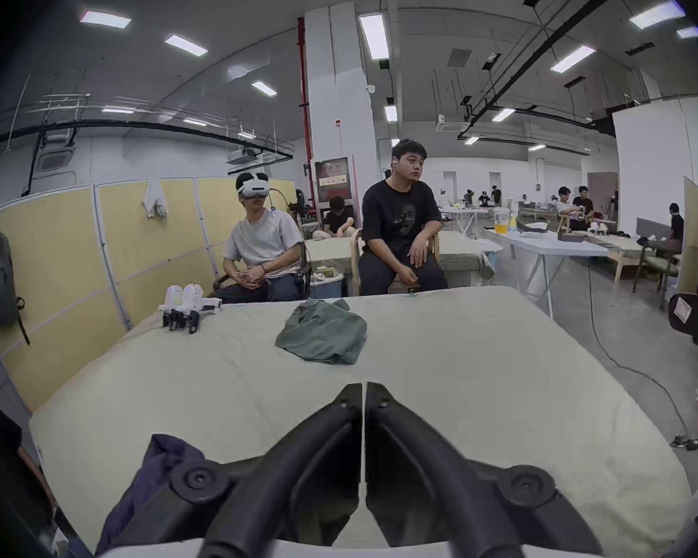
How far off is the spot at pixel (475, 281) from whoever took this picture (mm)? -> approx. 1745 millimetres
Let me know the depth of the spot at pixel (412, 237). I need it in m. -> approx. 1.403 metres
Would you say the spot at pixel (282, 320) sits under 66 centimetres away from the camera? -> nope
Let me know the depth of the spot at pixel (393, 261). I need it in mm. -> approx. 1294 millimetres
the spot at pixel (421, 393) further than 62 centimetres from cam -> nope
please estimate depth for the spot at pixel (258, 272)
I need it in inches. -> approx. 53.1 inches
